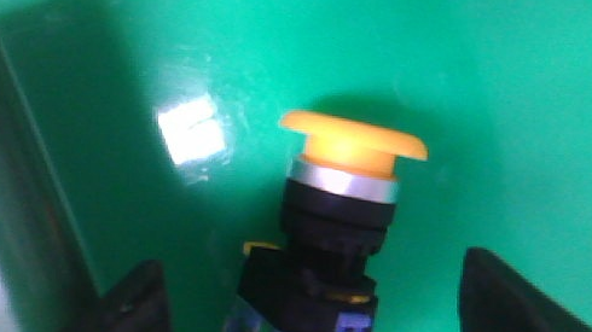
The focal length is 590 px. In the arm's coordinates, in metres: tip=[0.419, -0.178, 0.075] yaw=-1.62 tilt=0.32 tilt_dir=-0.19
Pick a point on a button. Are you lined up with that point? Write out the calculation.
Button: at (342, 191)
Going straight down, the gripper lands at: (320, 280)
Offset right in the picture: about 0.005 m
Offset up in the picture: about 0.019 m
Picture right, in the arm's axes = (cos(yaw), sin(yaw)) = (cos(-1.62), sin(-1.62)) = (-0.049, -0.999)
Picture up, in the arm's axes = (-sin(yaw), cos(yaw)) = (0.999, -0.049)
Move = offset right * picture right + offset up * picture up = 0.005 * (-0.049, -0.999) + 0.019 * (0.999, -0.049) = (0.019, -0.006) m
New position = tip + move = (0.419, -0.178) + (0.019, -0.006) = (0.438, -0.184) m
Distance to move = sqrt(0.019^2 + (-0.006)^2) = 0.01992 m
Lined up (within 0.02 m)? 0.01992 < 0.02, so yes
